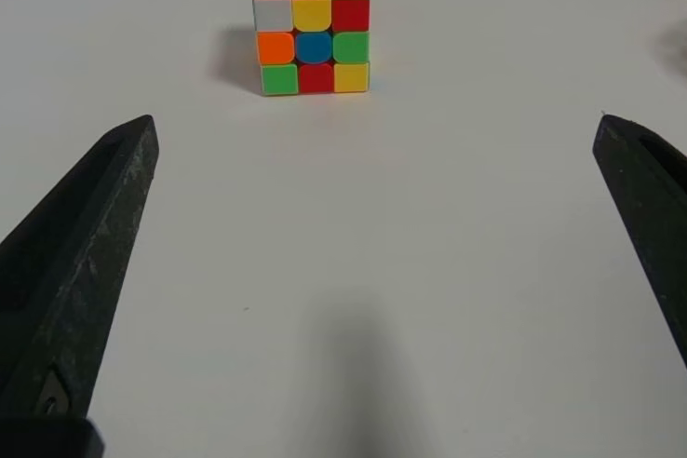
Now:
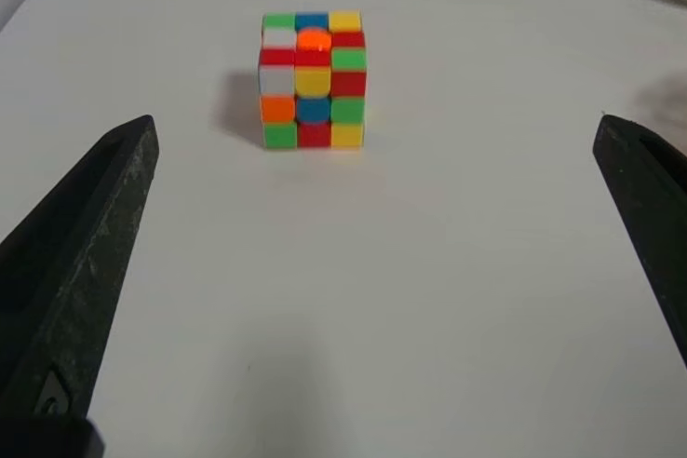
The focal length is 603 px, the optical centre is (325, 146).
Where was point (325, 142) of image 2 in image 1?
[328, 86]
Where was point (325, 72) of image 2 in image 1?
[325, 1]
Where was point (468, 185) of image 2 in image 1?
[485, 123]
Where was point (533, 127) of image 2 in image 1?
[552, 67]
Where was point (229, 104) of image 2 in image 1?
[225, 57]
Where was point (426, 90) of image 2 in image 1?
[435, 38]
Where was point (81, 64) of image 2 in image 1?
[71, 28]
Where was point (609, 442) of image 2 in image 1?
[662, 374]
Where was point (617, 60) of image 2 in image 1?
[637, 4]
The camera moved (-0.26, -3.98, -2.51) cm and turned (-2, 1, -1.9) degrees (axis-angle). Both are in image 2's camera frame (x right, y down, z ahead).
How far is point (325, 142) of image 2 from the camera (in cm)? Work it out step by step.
In image 1: (328, 86)
Lens distortion: small
Corrected for the turn = (328, 86) rotated by (2, -1, 1.9) degrees = (320, 65)
Disparity in y = 65 - 142 = -77 px
Pixels from centre = 65 - 146 = -81 px
Depth = (focal length * move down - pixels from centre * move ahead) / disparity = (603 * (-3.98) - (-81) * (-2.51)) / (-77) = (-2399.94 - 203.31) / (-77) = -2603.25 / (-77) = 33.8 cm
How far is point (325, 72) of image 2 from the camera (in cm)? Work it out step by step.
In image 1: (325, 1)
Lens distortion: small
Corrected for the turn = (325, 1) rotated by (2, -1, 1.9) degrees = (320, -22)
Disparity in y = -22 - 72 = -94 px
Pixels from centre = -22 - 146 = -168 px
Depth = (focal length * move down - pixels from centre * move ahead) / disparity = (603 * (-3.98) - (-168) * (-2.51)) / (-94) = (-2399.94 - 421.68) / (-94) = -2821.62 / (-94) = 30.0 cm
